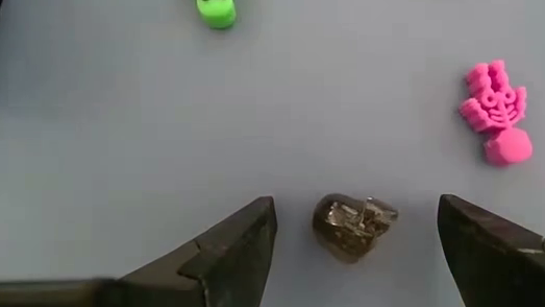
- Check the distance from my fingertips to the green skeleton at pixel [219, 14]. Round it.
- 3 inches
